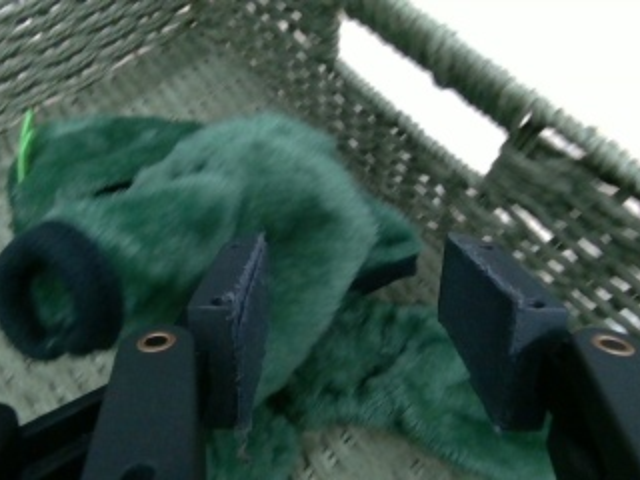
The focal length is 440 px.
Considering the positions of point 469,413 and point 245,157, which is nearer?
point 245,157

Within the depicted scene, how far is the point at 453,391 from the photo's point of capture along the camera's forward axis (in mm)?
169

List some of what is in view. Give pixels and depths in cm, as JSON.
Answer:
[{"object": "fuzzy green sock", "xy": [225, 211], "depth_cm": 12.0}]

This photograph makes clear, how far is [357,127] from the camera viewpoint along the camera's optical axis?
0.697 feet

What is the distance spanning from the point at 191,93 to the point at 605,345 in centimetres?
26.5

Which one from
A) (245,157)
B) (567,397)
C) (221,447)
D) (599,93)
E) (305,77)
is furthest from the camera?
(599,93)

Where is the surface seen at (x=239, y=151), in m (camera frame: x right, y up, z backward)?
(-0.025, 0.027, -0.133)

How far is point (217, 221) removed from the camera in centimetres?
11.7

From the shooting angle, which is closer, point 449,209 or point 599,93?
point 449,209

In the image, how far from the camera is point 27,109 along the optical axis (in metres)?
0.26

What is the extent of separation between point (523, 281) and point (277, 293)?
7.7 cm

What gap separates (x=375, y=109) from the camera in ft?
0.63

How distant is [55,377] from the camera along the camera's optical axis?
0.668ft

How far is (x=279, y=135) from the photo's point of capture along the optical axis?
0.14 m

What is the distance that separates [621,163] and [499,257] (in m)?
0.05

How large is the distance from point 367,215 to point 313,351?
0.205 ft

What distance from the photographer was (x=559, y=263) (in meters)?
0.15

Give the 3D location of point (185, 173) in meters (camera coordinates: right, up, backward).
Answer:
(-0.039, 0.020, -0.127)
